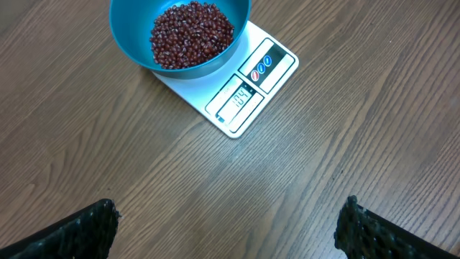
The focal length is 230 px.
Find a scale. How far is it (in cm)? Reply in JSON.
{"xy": [228, 94], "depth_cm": 32.8}
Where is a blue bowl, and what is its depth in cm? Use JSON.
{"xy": [133, 14], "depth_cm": 30.4}
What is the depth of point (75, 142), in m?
0.353
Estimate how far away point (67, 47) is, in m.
0.389
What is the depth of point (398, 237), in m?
0.064
